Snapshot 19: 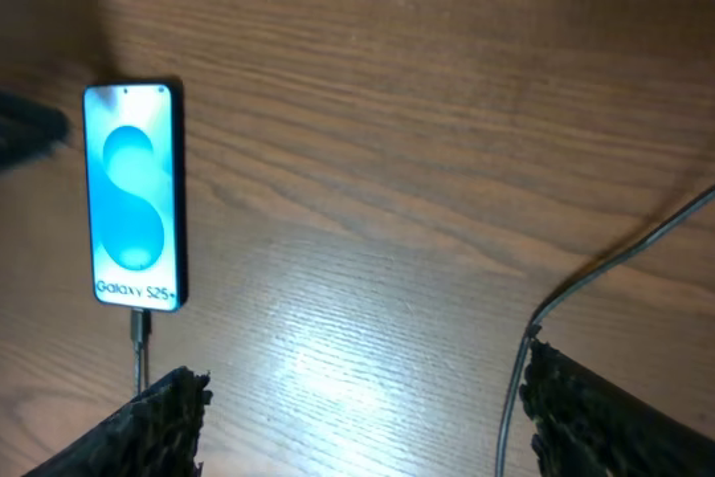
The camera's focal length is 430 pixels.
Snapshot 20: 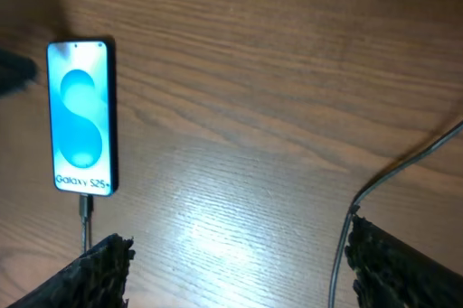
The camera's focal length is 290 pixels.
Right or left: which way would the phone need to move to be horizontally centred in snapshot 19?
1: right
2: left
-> 1
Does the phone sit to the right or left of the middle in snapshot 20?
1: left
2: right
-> 1
